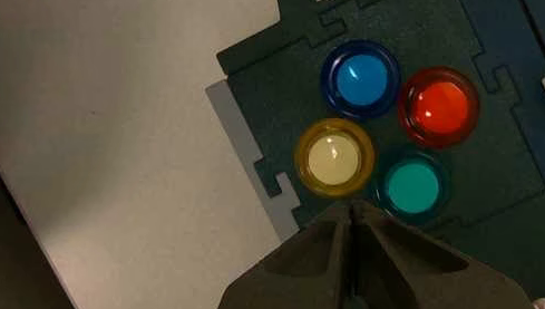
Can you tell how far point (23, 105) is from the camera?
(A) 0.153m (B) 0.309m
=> B
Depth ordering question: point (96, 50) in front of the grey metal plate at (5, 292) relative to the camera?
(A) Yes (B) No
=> A
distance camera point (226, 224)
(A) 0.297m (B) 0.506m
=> A
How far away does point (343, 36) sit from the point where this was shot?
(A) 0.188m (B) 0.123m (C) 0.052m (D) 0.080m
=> A
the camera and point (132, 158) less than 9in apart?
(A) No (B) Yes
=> A
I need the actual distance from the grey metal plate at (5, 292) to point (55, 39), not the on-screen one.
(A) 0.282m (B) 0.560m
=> A
